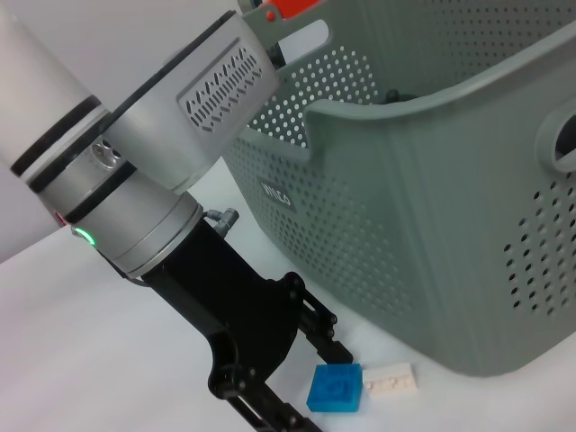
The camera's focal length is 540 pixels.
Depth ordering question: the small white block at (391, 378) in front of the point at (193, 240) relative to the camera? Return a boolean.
False
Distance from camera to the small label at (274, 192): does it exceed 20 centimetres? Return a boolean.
True
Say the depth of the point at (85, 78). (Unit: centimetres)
Maybe 73.3 centimetres.
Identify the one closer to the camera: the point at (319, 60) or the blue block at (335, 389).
The blue block at (335, 389).
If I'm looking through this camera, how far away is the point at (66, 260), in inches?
The point at (66, 260) sits about 27.0 inches away.
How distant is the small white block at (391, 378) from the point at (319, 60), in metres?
approx 0.353 metres
